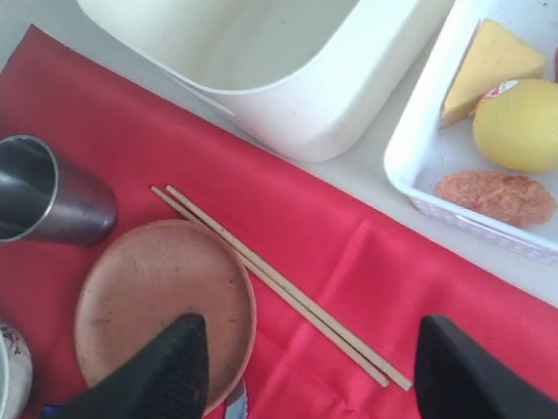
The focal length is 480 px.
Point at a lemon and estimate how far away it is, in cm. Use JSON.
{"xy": [530, 124], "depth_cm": 28.3}
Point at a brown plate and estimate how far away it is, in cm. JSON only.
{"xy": [168, 269], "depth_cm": 37.2}
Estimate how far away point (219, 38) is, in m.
0.408
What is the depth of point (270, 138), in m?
0.315
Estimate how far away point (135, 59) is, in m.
0.441
